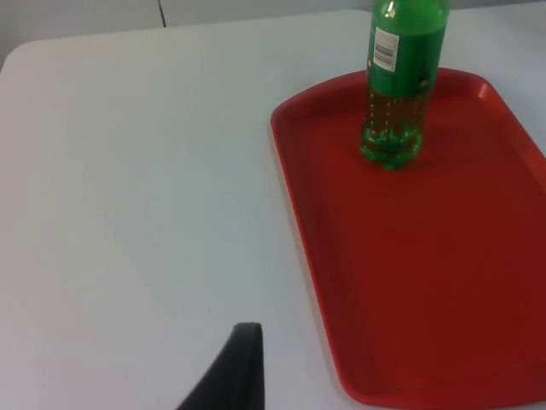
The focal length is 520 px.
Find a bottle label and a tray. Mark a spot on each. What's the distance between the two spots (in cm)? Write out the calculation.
Bottle label: pixel (403, 61), depth: about 43.4 cm
Tray: pixel (425, 252), depth: about 47.0 cm
Difference across the image: about 16.2 cm
Depth difference = 47.0 - 43.4 = 3.6 cm
Straight-line distance = sqrt(difference across the image^2 + depth difference^2) = sqrt(16.2^2 + 3.6^2) = 16.6 cm
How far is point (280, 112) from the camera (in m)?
0.58
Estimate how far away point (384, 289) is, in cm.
44.7
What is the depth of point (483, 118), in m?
0.58
